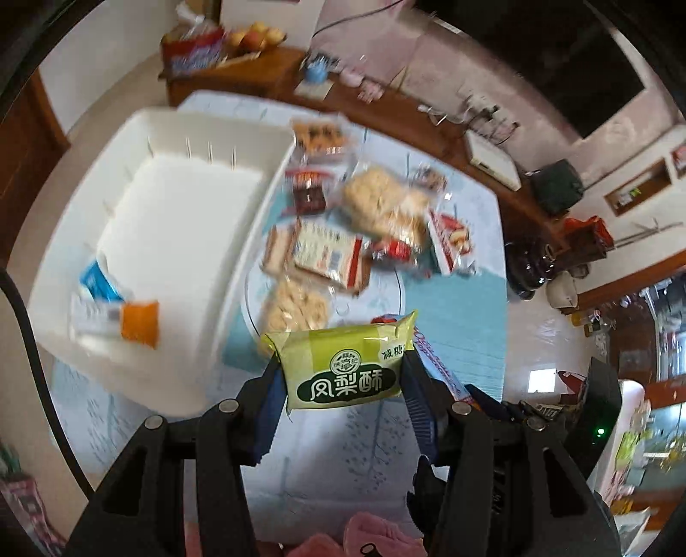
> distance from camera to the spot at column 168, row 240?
27.2 centimetres
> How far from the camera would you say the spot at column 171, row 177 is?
29.2 centimetres
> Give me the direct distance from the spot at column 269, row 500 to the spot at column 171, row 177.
43.6 centimetres
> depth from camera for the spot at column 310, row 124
33.7 centimetres
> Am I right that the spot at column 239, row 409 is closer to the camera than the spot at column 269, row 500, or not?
yes
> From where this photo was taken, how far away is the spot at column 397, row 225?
33.7 centimetres
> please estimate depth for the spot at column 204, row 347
25.5 centimetres
